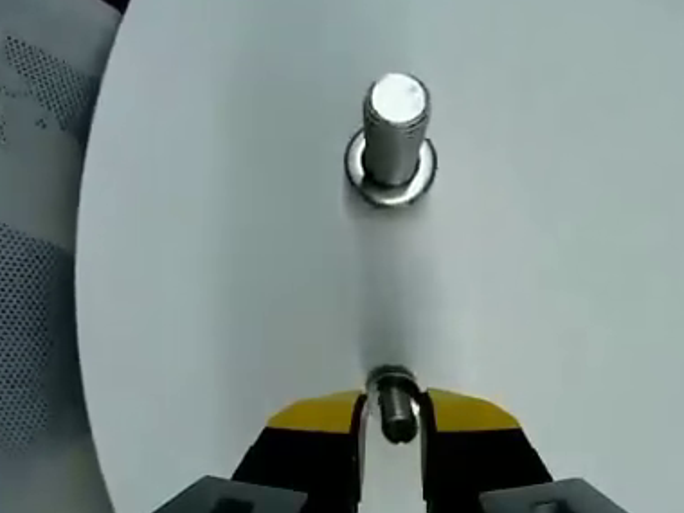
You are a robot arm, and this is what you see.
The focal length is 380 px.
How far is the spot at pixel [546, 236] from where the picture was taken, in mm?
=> Somewhere near 157 mm.
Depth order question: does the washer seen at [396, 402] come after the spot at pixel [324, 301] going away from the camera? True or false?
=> False.
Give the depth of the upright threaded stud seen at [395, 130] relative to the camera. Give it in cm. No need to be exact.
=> Close to 10 cm.
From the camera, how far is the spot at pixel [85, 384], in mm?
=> The depth is 164 mm.
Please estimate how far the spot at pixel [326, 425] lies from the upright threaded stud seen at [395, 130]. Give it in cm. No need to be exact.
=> Somewhere around 8 cm.
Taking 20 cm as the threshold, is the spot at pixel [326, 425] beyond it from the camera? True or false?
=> False.
